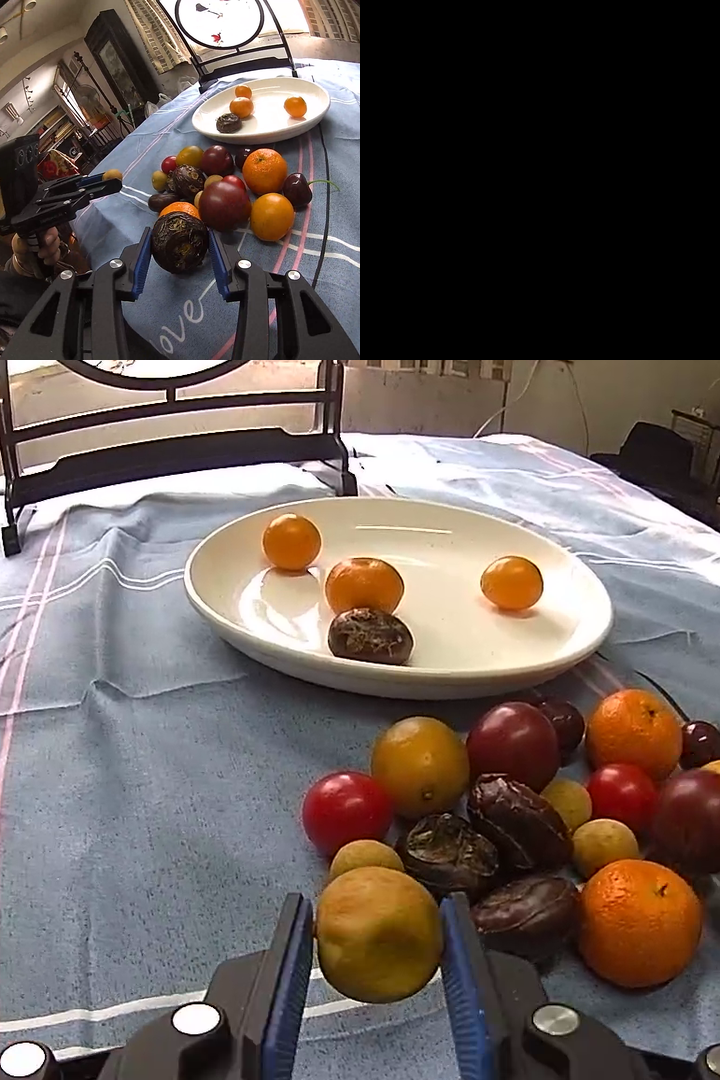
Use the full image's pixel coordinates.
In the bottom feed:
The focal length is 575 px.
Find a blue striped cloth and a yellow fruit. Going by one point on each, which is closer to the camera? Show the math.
Blue striped cloth: at (7, 793), depth ≈ 21.5 cm
Yellow fruit: at (378, 934), depth ≈ 10.7 cm
Compare the depths: 10.7 < 21.5
Closer to the camera: yellow fruit
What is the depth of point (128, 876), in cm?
19.2
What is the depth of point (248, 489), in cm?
55.2
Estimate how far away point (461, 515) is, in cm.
41.8
